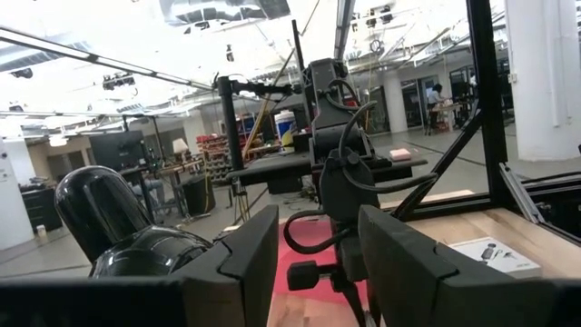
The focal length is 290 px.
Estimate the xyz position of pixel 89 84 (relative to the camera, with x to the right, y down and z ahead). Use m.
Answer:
(-2.976, -1.188, 4.252)

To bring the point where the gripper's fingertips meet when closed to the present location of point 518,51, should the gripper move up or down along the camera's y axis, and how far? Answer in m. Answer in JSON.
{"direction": "up", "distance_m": 1.281}

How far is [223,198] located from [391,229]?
160.69 inches

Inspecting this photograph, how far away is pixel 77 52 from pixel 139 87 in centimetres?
93.5

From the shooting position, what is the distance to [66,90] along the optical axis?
420.0 centimetres

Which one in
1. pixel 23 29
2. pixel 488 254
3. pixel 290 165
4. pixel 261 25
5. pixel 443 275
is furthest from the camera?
pixel 261 25

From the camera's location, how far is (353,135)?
0.315 m

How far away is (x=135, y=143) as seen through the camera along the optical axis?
12.367ft

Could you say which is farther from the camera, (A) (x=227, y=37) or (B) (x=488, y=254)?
(A) (x=227, y=37)

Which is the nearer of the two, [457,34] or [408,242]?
[408,242]

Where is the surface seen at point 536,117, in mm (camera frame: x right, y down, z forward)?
(2725, -545, 3260)

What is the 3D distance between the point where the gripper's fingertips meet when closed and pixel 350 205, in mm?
197

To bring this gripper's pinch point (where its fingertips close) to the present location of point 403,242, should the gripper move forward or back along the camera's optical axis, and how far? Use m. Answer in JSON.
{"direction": "back", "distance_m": 0.035}

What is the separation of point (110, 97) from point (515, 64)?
17.604 ft

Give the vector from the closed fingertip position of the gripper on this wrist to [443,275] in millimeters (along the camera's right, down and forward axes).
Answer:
(20, 3, -51)

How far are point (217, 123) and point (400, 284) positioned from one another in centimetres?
480.2

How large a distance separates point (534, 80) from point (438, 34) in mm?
1766

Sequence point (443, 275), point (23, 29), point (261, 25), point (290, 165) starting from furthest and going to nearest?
1. point (261, 25)
2. point (23, 29)
3. point (290, 165)
4. point (443, 275)

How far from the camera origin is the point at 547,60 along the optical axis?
3.092 m

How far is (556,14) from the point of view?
9.710ft

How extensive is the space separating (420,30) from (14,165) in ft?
20.051

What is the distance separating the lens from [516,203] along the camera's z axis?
26.00 inches

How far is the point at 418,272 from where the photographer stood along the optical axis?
0.215 feet

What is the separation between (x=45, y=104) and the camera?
4.171 m

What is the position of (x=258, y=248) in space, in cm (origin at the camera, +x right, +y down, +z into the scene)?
(-0.8, 2.0, 7.1)

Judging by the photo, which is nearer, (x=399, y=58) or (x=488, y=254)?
(x=488, y=254)

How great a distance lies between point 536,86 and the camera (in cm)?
319.2
